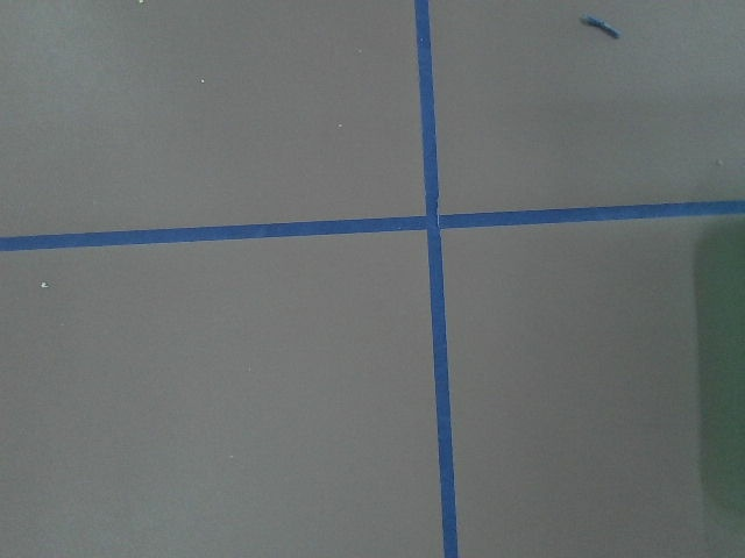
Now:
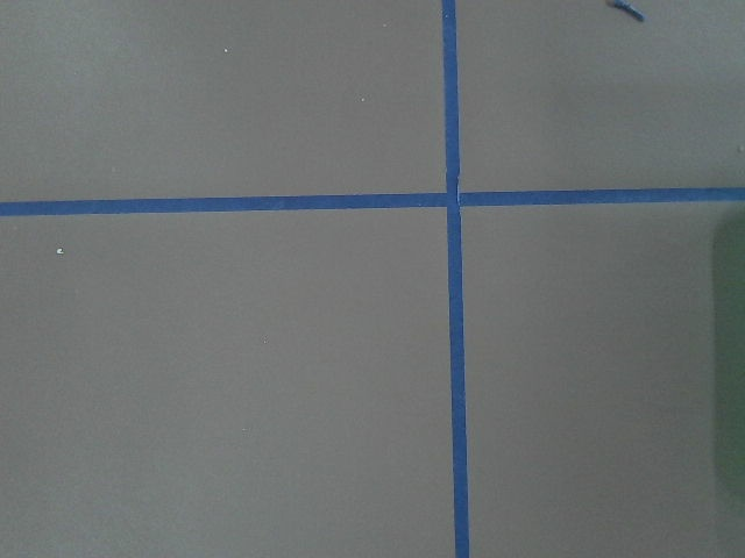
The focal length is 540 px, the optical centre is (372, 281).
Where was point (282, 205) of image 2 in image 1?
[263, 233]
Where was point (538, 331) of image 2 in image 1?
[522, 351]
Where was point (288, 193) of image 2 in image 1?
[268, 221]
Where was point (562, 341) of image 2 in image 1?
[546, 360]
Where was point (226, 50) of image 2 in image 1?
[202, 80]
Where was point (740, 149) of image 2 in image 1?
[719, 162]
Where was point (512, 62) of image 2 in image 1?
[488, 83]
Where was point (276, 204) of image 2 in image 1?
[257, 232]
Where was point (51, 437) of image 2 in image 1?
[42, 471]
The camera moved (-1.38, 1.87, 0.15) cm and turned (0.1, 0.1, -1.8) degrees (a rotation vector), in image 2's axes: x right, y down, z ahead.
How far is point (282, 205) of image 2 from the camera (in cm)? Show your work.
In image 1: (263, 233)
Lens distortion: small
With the camera's turn undone = (263, 233) rotated by (-0.1, -0.1, 1.8) degrees = (264, 231)
Parallax in y = 231 − 205 = 26 px
Pixels from centre = 231 − 281 = -50 px
Depth = (focal length × move down − pixels from centre × move ahead) ÷ parallax = (540 × 1.87 − (-50) × 0.15) ÷ 26 = (1009.8 − (-7.5)) ÷ 26 = 1017.3 ÷ 26 = 39.1 cm
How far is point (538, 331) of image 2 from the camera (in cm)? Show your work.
In image 1: (522, 351)
Lens distortion: small
With the camera's turn undone = (522, 351) rotated by (-0.1, -0.1, 1.8) degrees = (519, 357)
Parallax in y = 357 − 331 = 26 px
Pixels from centre = 357 − 281 = 76 px
Depth = (focal length × move down − pixels from centre × move ahead) ÷ parallax = (540 × 1.87 − 76 × 0.15) ÷ 26 = (1009.8 − 11.4) ÷ 26 = 998.4 ÷ 26 = 38.4 cm
